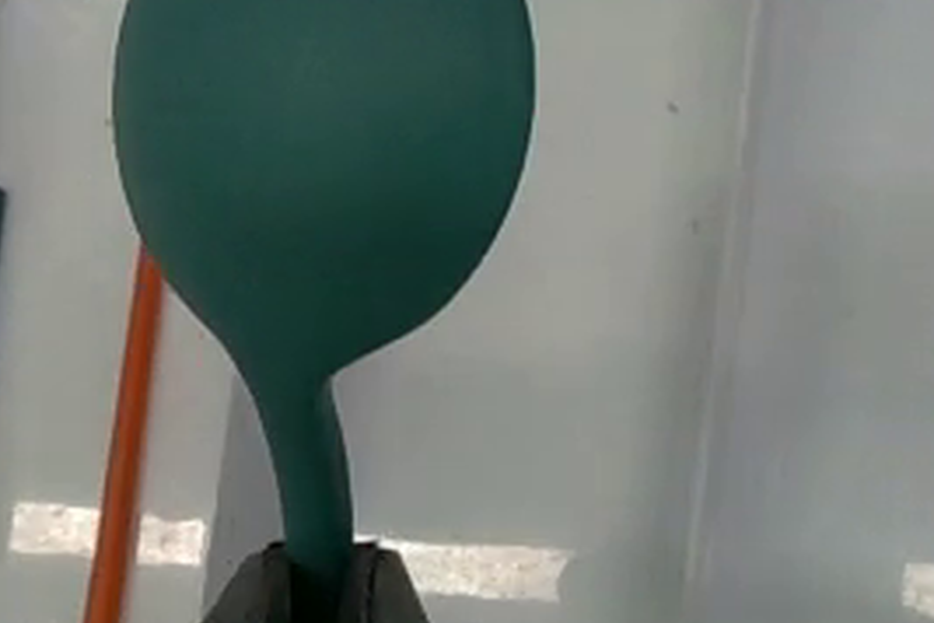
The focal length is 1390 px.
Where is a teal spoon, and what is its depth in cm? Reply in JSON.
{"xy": [327, 82], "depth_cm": 11.6}
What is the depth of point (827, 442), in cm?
23.3
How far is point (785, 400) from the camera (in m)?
0.236
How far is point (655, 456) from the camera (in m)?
0.243
